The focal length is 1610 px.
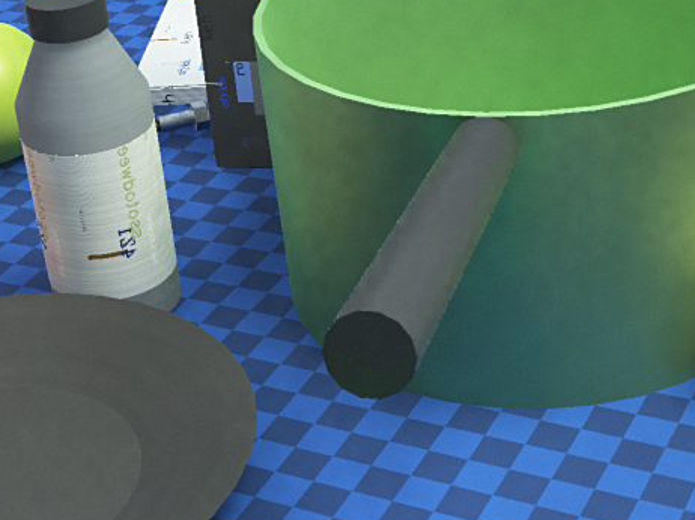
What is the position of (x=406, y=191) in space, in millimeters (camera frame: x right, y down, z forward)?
(20, -23, 537)

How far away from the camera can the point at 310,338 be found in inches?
24.41

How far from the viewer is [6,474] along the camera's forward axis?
0.55 m

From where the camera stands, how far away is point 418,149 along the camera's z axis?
1.726ft

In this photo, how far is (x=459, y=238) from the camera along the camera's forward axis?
42.0 centimetres

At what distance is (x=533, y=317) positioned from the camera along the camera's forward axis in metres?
0.55

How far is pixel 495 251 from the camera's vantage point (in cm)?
53.7

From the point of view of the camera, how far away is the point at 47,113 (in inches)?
23.25

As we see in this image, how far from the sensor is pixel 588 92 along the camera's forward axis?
711 millimetres

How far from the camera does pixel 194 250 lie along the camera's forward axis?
687 mm

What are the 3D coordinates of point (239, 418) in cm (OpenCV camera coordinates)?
(-3.6, 5.4, 54.7)
